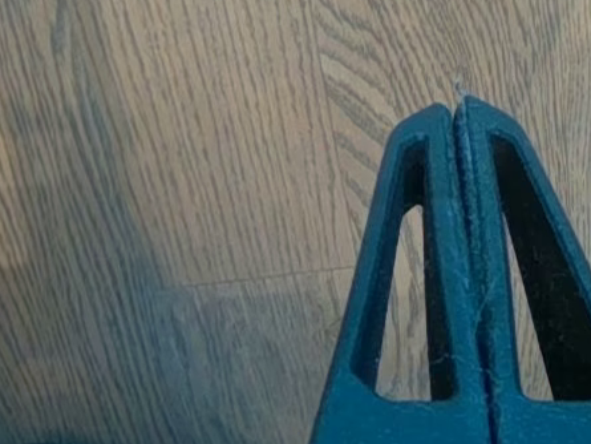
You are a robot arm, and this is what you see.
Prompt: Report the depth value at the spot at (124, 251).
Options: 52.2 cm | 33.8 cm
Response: 52.2 cm

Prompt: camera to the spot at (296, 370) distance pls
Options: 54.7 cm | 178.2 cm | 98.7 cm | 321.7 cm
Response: 54.7 cm

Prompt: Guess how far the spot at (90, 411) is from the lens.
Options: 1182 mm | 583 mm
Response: 583 mm

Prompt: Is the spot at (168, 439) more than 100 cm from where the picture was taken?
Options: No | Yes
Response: No

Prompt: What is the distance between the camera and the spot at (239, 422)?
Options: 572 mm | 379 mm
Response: 572 mm

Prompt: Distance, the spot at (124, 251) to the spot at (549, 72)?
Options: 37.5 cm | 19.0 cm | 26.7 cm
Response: 26.7 cm

